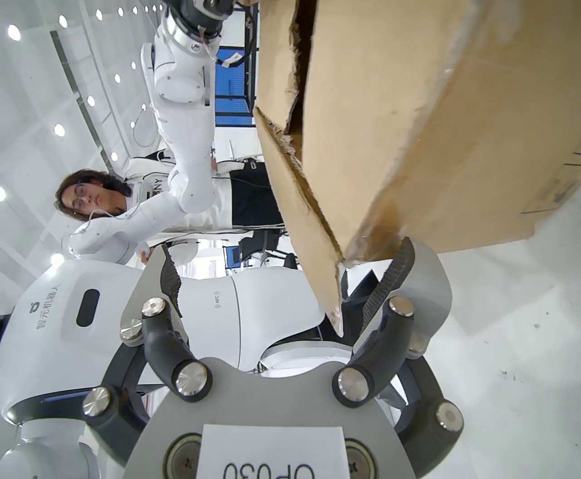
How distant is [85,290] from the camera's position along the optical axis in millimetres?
387

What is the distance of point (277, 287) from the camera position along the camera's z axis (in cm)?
50.0

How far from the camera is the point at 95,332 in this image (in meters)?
0.357

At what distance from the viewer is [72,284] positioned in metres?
0.386

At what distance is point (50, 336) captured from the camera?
32.3cm

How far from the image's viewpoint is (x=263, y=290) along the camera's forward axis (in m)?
0.491

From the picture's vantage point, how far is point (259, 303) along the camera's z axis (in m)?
0.475

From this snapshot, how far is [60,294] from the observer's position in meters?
0.368
